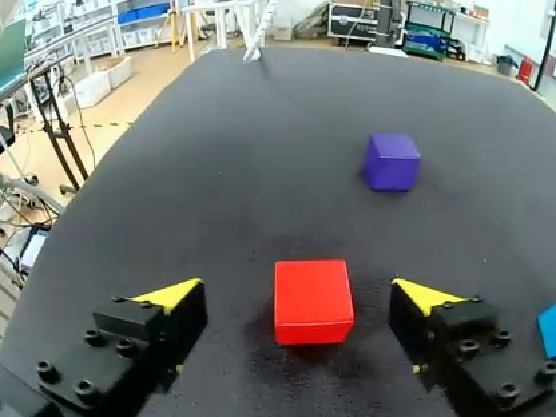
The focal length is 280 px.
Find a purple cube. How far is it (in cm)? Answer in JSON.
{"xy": [393, 159], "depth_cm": 17.8}
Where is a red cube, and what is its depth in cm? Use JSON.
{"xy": [313, 301], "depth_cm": 10.2}
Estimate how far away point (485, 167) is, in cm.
22.3
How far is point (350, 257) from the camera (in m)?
0.153
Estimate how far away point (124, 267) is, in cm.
13.6
